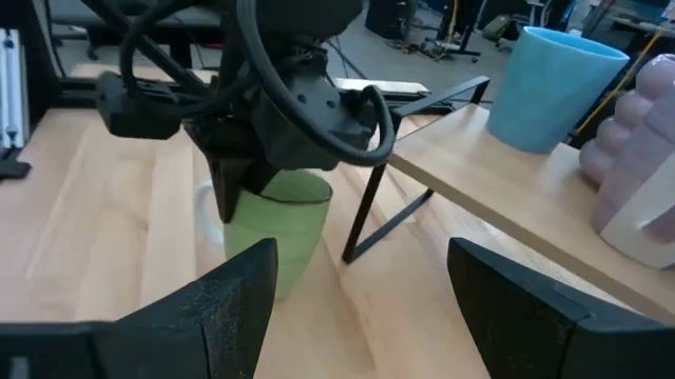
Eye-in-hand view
Between pixel (255, 305) and pixel (336, 334), how far is it?
A. 11.5 centimetres
B. 52.4 centimetres
C. 5.4 centimetres
D. 24.5 centimetres
=> D
From the camera, how far is pixel (336, 334)?
A. 17.2 centimetres
B. 54.7 centimetres
C. 97.6 centimetres
D. 30.6 centimetres
=> D
nearer the camera? pixel (382, 25) or pixel (390, 316)
A. pixel (382, 25)
B. pixel (390, 316)
=> B
What is the Euclidean distance between pixel (390, 316) and pixel (427, 22)?
A. 989.7 centimetres
B. 523.4 centimetres
=> B
Tell me how far it is between pixel (37, 233) and pixel (432, 170).
A. 37.9 centimetres
B. 18.4 centimetres
C. 8.9 centimetres
=> A
